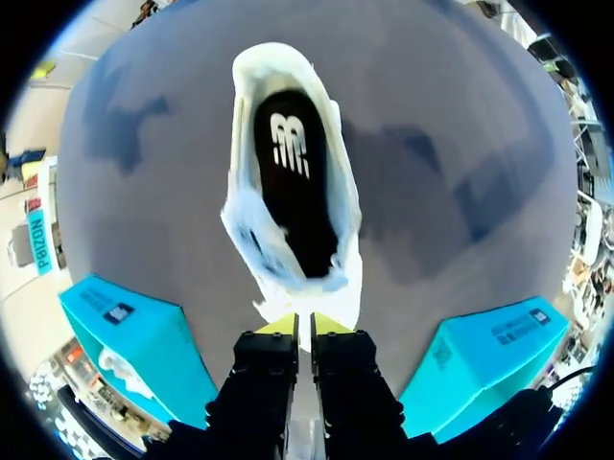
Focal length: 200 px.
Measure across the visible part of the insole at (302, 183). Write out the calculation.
Real span ≈ 5.7 cm
Edge pixels: (262, 188), (325, 181)
Apparent span = √((325 - 262)² + (188 - 181)²) = 63 px
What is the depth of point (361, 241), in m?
0.220
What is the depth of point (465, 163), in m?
0.183
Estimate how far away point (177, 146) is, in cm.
20.7
